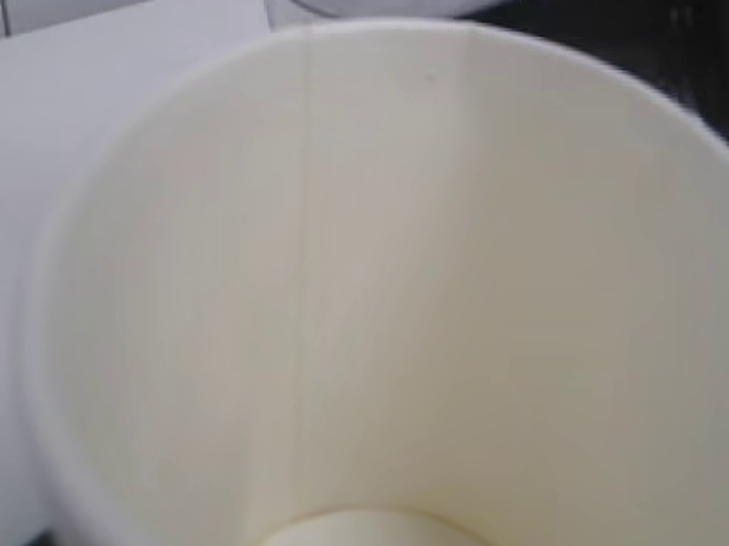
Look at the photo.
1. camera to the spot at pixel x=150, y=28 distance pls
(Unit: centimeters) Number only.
44.6
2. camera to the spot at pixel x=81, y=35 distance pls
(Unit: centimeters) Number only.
43.0
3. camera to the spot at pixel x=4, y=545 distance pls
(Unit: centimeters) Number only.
19.4
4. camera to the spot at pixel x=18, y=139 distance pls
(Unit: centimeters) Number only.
34.0
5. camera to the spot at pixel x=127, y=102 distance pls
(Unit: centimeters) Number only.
37.4
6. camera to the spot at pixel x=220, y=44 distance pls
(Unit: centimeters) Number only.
43.5
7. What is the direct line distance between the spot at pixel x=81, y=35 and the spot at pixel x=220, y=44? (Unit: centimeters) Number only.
6.8
